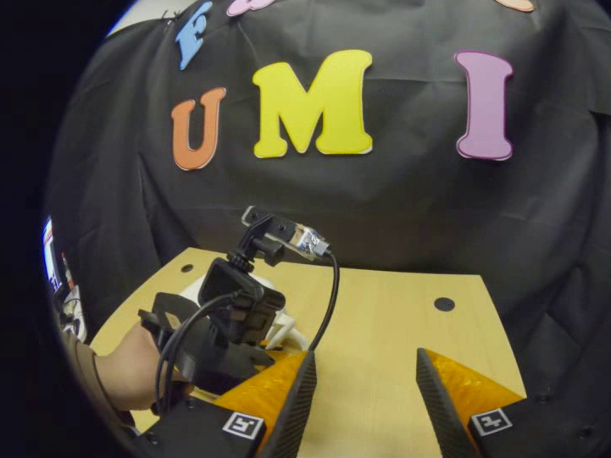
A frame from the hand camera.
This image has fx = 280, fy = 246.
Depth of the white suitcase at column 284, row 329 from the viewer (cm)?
Approximately 56.3cm
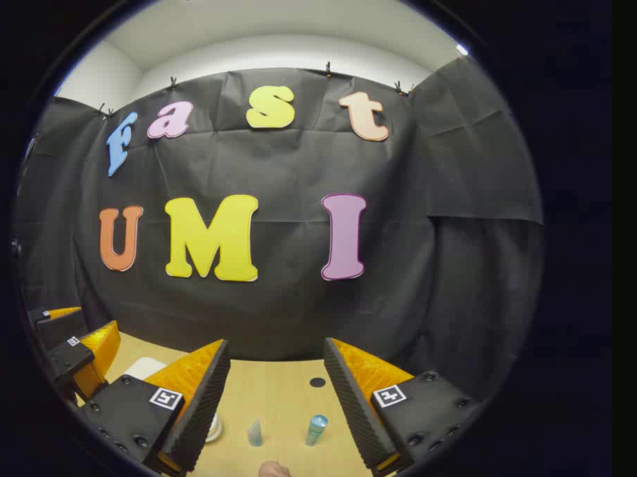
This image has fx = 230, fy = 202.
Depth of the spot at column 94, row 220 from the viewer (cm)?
Approximately 62.5cm
